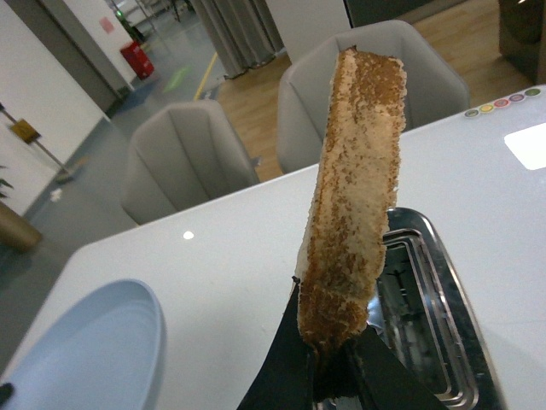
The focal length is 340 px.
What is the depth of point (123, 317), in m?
0.308
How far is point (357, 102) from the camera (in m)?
0.080
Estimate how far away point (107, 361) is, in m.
0.286
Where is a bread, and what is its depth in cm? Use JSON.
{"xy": [342, 251], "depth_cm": 7.3}
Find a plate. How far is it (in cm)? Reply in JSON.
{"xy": [97, 359], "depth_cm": 29.6}
